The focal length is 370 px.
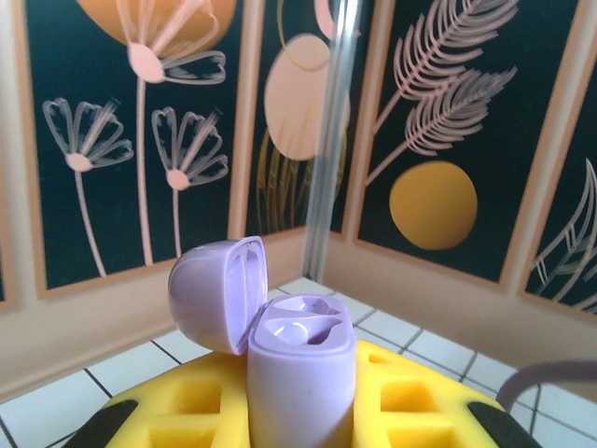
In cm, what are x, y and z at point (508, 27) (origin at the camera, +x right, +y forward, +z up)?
(35.9, 61.7, 33.6)

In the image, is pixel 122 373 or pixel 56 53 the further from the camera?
pixel 122 373

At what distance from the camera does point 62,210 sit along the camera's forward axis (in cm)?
46.4

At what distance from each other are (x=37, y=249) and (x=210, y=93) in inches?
13.06

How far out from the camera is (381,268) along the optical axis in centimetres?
83.5

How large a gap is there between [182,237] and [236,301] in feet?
1.87

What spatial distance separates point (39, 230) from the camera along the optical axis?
449 millimetres

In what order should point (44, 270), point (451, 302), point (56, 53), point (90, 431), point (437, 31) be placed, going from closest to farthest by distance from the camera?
point (90, 431) → point (56, 53) → point (44, 270) → point (437, 31) → point (451, 302)

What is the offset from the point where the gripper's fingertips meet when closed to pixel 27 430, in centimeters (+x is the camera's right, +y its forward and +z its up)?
(-29.7, 30.8, -19.0)

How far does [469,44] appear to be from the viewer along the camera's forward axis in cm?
65.8

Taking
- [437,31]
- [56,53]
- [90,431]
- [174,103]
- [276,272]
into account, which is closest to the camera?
[90,431]

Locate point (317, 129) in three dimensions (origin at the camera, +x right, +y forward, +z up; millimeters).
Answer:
(48, 837, 220)

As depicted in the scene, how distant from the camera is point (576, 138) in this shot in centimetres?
58.6

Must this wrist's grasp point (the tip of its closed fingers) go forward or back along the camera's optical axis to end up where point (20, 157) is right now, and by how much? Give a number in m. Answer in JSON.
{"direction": "forward", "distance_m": 0.320}

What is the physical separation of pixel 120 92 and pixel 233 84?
19.8 cm

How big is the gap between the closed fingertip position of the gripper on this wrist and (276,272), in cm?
75.6

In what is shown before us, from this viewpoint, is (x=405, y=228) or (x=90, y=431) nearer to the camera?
(x=90, y=431)

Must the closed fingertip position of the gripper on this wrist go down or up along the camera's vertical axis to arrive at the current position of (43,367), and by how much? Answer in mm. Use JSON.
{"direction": "down", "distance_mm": 155}

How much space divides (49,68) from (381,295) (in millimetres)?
720

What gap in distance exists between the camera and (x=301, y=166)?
32.56 inches

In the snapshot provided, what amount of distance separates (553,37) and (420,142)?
0.858 ft

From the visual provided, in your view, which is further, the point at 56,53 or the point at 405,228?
the point at 405,228

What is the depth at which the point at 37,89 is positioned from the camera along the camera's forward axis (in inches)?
16.16

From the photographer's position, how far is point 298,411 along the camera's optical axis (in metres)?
0.07

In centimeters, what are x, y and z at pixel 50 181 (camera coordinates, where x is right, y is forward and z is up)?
(-29.9, 44.4, 5.4)

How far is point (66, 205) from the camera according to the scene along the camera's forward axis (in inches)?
18.32

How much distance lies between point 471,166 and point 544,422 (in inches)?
16.73
